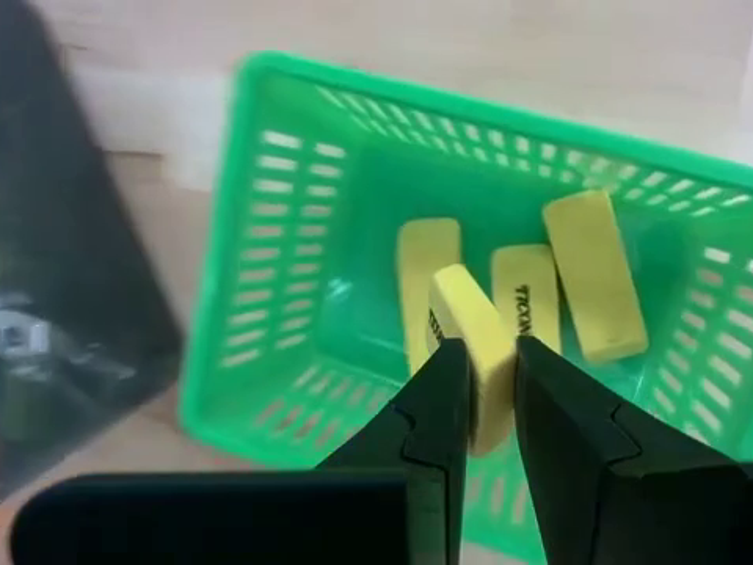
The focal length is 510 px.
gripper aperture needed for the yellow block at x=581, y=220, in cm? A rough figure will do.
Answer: 2
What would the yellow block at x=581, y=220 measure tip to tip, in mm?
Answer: 58
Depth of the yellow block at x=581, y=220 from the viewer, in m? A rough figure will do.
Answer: 0.17
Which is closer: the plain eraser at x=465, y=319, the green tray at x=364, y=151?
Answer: plain eraser
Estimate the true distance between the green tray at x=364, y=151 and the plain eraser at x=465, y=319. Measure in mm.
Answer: 101
